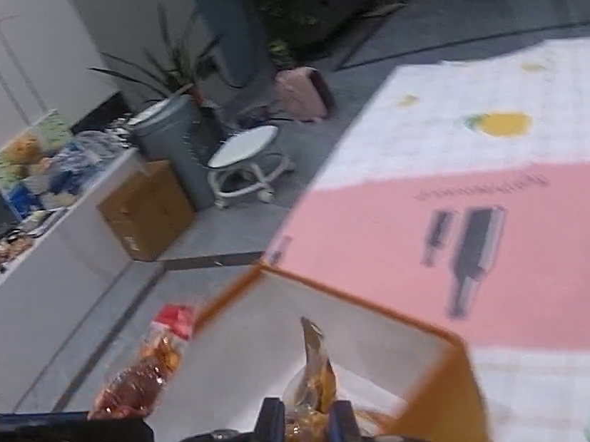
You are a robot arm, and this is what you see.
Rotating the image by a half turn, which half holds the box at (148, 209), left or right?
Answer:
right
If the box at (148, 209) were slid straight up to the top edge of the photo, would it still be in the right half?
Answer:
no
